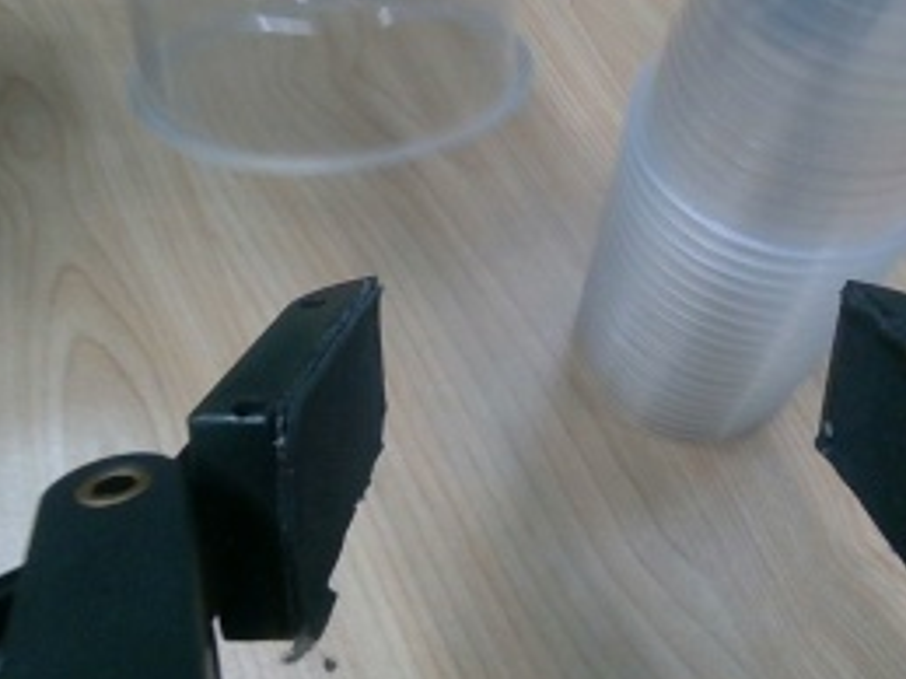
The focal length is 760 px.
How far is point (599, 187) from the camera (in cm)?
28.0
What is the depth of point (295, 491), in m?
0.071
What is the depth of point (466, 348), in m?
0.236
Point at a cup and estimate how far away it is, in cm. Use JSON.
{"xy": [334, 61], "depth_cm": 30.4}
